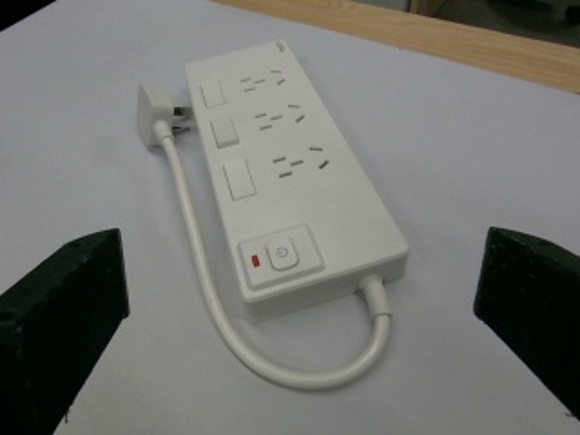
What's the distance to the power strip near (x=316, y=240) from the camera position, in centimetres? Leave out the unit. 20.0
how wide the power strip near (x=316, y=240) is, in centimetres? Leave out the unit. 8.3
